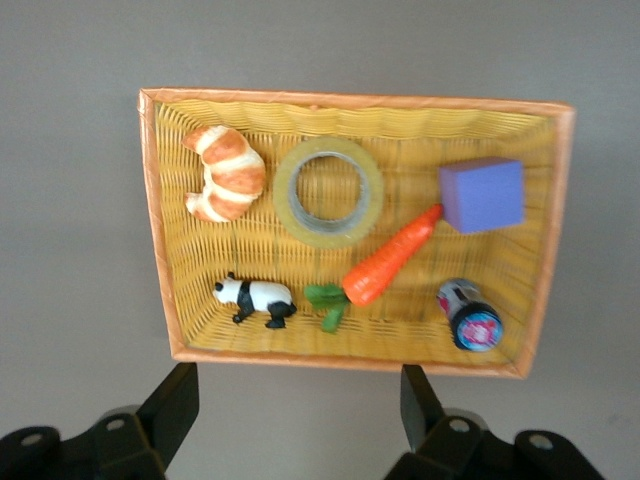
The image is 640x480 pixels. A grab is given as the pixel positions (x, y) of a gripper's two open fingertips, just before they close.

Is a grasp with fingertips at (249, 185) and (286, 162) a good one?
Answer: No

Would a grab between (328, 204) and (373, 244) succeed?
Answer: Yes

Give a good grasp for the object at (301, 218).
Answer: [[266, 184], [307, 188]]

